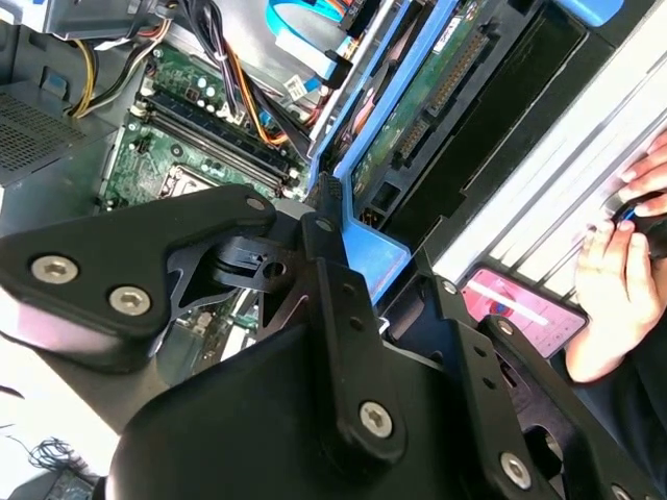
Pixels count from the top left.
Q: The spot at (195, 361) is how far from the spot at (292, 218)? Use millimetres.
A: Around 350 mm, point to point.
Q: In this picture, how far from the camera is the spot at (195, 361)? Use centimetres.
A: About 42.0 cm.
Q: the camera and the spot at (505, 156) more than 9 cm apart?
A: Yep
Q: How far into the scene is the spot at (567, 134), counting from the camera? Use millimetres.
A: Somewhere near 385 mm.
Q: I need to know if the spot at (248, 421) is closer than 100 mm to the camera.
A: Yep
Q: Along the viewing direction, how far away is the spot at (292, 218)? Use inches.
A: Depth: 4.7 in.
